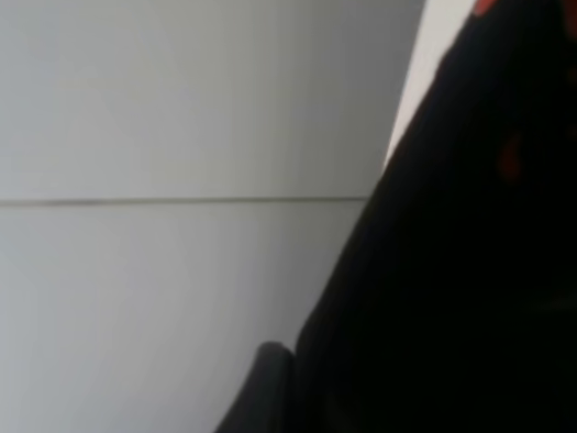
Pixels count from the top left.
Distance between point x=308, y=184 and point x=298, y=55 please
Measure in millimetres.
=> About 151 millimetres.
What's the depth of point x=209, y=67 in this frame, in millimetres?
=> About 636 millimetres.
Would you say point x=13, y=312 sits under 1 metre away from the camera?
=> Yes.
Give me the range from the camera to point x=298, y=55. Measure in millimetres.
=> About 667 millimetres.
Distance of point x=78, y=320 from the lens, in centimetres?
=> About 72.1 centimetres.
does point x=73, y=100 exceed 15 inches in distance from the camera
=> Yes.
